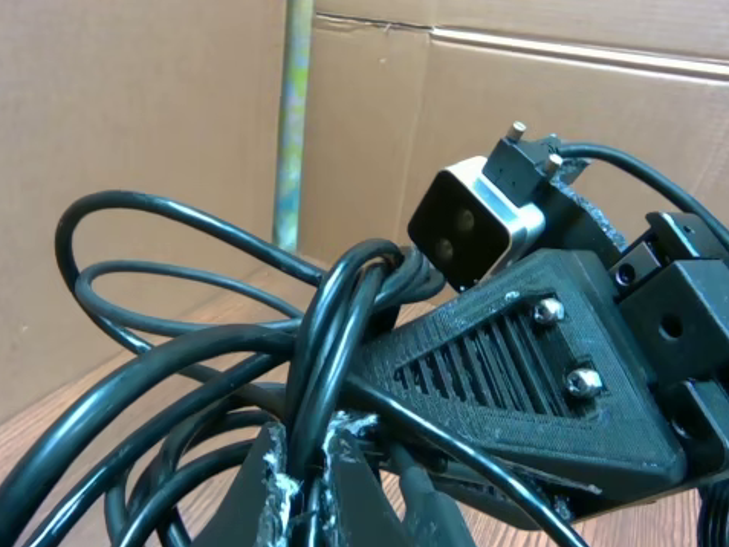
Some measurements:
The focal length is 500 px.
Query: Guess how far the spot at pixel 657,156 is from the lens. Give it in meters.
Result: Maybe 0.648m.
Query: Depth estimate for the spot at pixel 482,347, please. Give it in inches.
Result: Roughly 5.1in from the viewpoint.
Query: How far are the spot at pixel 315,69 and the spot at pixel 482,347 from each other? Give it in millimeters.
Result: The distance is about 791mm.
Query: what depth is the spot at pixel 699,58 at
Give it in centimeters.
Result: That's 59.2cm.
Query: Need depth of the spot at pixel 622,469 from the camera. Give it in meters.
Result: The camera is 0.111m from the spot at pixel 622,469.
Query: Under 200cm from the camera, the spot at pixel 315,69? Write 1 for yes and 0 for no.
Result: 1
